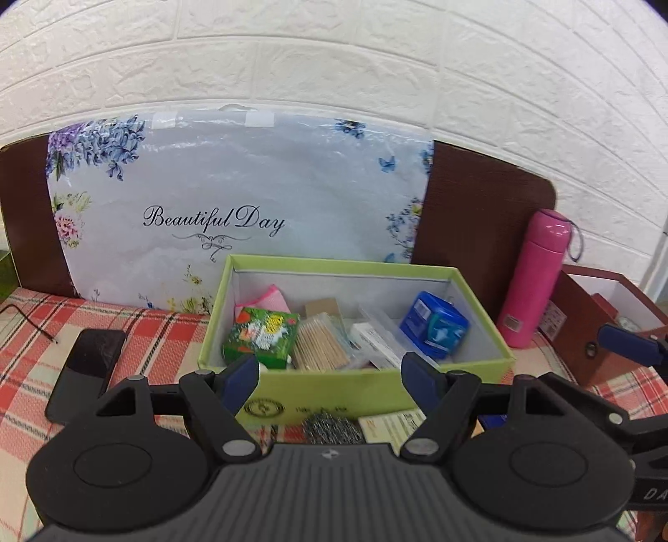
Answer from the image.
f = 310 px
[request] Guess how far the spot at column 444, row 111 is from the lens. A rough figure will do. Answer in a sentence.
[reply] In this image, the depth of the spot at column 444, row 111 is roughly 0.30 meters.
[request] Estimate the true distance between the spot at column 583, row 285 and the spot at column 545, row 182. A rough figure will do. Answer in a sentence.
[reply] The spot at column 545, row 182 lies at a distance from the spot at column 583, row 285 of about 0.26 meters.
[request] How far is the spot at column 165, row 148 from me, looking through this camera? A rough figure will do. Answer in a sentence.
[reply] Looking through the camera, the spot at column 165, row 148 is about 0.28 meters away.
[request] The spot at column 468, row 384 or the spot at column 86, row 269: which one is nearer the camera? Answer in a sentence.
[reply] Of the spot at column 468, row 384 and the spot at column 86, row 269, the camera is closer to the spot at column 468, row 384.
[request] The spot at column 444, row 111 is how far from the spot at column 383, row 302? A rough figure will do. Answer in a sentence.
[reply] A straight line from the spot at column 383, row 302 to the spot at column 444, row 111 would be 0.25 meters long.
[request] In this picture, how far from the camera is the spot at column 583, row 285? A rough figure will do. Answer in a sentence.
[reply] Measured from the camera, the spot at column 583, row 285 is 0.45 meters away.
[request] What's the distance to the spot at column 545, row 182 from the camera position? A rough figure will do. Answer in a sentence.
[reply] Relative to the camera, the spot at column 545, row 182 sits at a depth of 0.33 meters.
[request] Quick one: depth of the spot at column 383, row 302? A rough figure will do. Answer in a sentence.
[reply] From the viewpoint of this photo, the spot at column 383, row 302 is 0.39 meters away.
